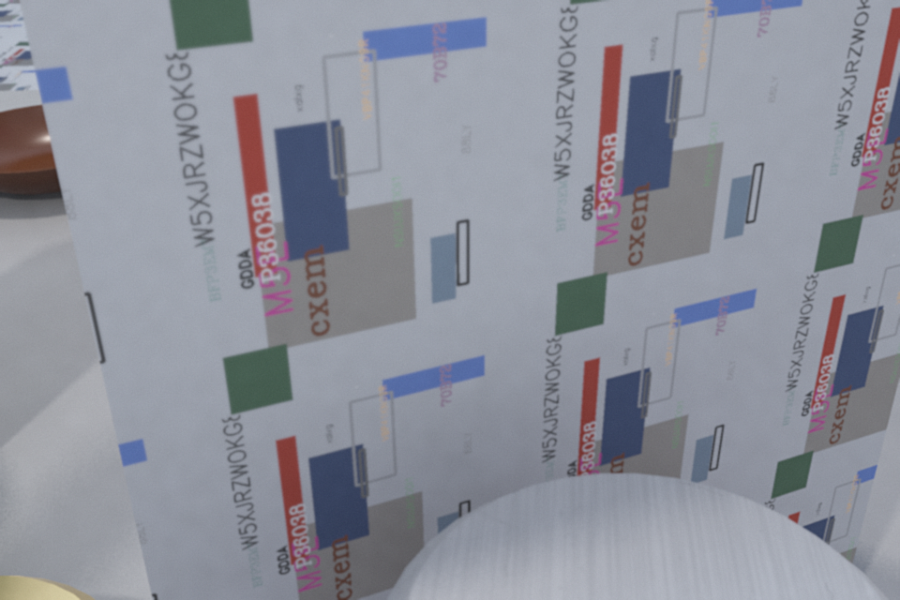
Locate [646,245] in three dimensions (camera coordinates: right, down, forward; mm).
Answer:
(36, -10, 181)

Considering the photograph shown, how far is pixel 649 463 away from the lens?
0.209m

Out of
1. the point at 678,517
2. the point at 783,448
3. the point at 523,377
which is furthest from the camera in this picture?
the point at 783,448

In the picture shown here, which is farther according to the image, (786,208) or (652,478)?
(786,208)

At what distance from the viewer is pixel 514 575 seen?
0.139 metres

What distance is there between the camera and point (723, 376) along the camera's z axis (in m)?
0.206

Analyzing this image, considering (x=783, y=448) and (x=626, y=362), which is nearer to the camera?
(x=626, y=362)

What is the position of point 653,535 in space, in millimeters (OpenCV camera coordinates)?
(30, 35, 146)

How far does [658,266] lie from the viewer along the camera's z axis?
18.5 cm

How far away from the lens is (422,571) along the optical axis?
140 mm

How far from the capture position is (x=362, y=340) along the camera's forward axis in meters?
0.166

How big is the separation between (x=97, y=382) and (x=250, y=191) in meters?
0.262

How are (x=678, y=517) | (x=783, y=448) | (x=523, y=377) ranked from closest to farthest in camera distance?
(x=678, y=517)
(x=523, y=377)
(x=783, y=448)

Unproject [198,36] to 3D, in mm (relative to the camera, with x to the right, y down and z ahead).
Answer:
(-34, -36, 133)

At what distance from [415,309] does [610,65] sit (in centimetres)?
5.2

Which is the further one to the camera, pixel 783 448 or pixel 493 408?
pixel 783 448

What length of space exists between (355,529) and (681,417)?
7.2cm

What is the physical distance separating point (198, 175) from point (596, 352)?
0.084 m

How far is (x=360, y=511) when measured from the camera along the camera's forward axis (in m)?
0.183

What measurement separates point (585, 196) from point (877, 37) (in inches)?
2.49

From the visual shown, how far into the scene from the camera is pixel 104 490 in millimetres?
325

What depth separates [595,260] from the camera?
0.178m

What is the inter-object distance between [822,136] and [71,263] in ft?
1.238
